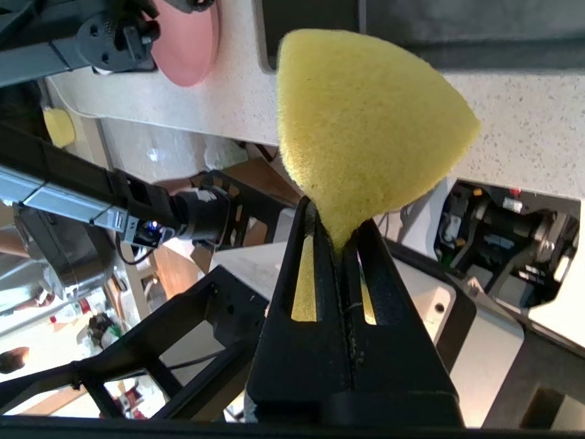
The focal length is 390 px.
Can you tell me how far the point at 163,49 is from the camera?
654 mm

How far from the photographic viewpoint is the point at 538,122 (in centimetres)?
31.9

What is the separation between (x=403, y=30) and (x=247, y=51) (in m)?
0.24

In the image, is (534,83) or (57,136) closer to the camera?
(534,83)

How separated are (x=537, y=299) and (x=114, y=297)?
145.1 cm

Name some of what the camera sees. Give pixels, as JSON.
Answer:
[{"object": "yellow sponge", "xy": [365, 121]}]

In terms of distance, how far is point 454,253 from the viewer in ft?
3.72

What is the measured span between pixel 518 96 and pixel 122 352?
0.38 metres

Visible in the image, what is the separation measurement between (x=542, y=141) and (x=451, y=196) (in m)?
0.83

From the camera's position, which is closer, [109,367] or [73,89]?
[109,367]

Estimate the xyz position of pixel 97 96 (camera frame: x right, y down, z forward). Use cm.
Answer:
(-47.7, -30.2, 95.9)

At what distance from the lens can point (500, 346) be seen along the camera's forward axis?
41.7 centimetres

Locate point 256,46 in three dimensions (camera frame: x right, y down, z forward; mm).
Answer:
(-48, -231, 523)

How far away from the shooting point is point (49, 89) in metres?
1.17

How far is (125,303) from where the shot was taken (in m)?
1.48

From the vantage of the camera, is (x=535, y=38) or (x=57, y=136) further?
(x=57, y=136)

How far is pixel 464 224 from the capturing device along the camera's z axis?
1.10 m

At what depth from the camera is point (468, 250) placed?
1038 mm
